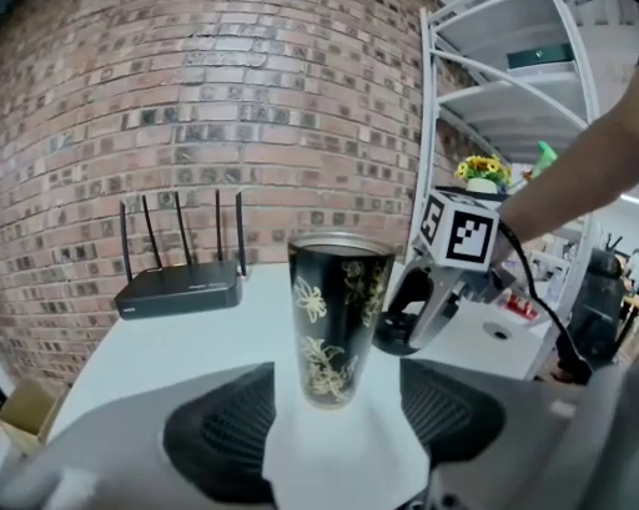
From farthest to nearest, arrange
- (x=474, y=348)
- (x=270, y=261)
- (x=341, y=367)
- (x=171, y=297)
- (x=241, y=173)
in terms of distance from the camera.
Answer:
(x=270, y=261) > (x=241, y=173) > (x=171, y=297) > (x=474, y=348) > (x=341, y=367)

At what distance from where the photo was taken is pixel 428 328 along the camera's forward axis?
8.04 inches

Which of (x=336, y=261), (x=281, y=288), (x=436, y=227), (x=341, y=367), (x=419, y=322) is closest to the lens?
(x=336, y=261)

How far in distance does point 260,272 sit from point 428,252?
436mm

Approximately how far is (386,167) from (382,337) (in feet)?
2.053

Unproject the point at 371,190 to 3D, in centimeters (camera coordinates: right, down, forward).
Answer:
(18.7, -24.0, 65.8)

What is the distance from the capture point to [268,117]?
18.79 inches

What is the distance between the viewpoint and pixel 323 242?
17.4 centimetres

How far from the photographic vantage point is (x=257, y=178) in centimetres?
52.0

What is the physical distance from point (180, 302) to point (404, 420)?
39.0cm

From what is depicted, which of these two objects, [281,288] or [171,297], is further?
[281,288]

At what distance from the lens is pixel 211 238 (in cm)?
51.7

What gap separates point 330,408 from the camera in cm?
16.1

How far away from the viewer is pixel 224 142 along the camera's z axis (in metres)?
0.457

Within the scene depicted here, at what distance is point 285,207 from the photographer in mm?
571

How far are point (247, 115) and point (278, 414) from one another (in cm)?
65.9

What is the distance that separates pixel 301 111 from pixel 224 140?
0.794 feet

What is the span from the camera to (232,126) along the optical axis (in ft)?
1.481

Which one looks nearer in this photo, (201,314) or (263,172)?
(201,314)

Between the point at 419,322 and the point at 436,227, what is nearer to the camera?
the point at 436,227

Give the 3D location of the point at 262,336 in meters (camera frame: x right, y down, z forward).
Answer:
(-0.091, 0.128, 0.276)

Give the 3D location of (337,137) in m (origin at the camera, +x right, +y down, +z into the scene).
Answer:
(0.056, -0.384, 0.562)

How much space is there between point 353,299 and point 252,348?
20.8 cm
